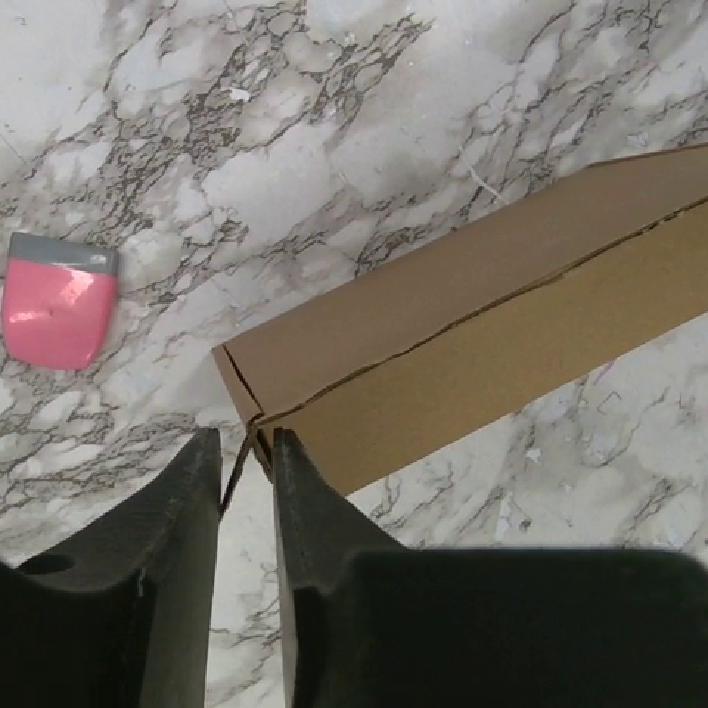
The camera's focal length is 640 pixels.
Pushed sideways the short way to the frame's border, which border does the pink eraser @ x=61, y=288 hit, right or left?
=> left
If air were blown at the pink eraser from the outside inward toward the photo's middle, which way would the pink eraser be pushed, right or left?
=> right
